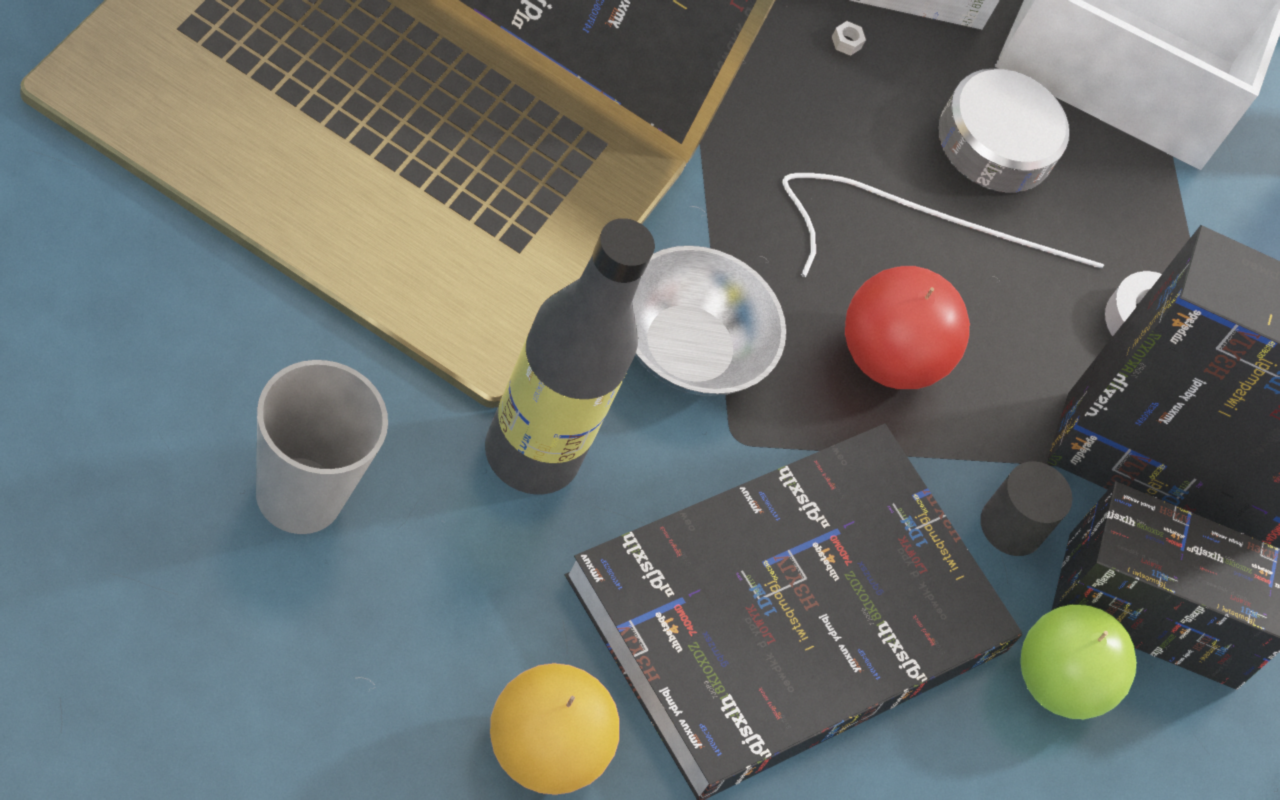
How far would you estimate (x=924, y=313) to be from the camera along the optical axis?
5.153ft

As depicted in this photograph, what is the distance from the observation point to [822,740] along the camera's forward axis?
1479 millimetres

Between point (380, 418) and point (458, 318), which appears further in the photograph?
point (458, 318)

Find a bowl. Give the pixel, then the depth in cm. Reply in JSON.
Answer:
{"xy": [706, 322], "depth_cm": 160.8}

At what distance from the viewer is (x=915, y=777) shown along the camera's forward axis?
148.8cm

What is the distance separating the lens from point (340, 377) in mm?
1424

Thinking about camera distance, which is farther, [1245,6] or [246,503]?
[1245,6]

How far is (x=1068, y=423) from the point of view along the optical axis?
5.288ft

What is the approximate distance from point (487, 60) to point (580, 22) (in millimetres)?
70

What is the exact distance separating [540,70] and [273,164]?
19.9 centimetres

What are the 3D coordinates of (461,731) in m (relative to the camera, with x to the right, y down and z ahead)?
(-0.101, 0.187, 1.429)

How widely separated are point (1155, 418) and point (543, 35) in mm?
465

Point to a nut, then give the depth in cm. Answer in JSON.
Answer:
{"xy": [851, 33], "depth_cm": 176.3}

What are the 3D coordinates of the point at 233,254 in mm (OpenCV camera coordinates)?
(-249, -89, 1549)

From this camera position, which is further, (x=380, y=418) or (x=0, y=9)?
(x=0, y=9)

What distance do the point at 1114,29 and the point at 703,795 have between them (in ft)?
2.047

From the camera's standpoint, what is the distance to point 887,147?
67.91 inches

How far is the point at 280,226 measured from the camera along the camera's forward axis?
5.097ft

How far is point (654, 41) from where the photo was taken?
1618 mm
